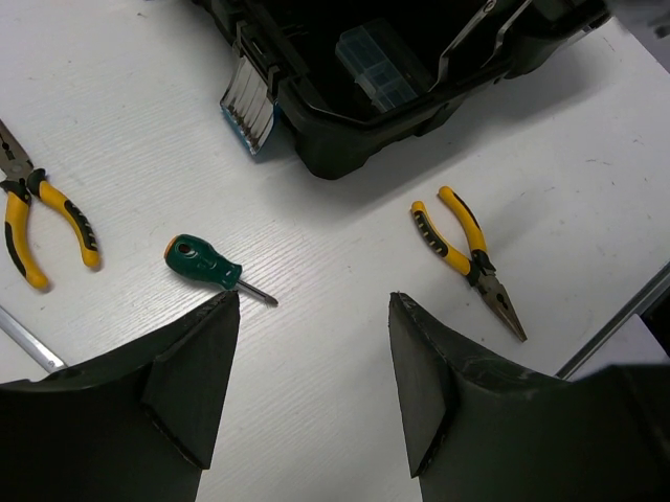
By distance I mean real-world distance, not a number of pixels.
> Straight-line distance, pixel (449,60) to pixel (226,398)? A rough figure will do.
approx. 32 cm
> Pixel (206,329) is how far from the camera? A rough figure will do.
approx. 11 cm
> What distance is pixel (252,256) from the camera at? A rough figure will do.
approx. 36 cm
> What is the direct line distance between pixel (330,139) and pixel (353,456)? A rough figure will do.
approx. 25 cm
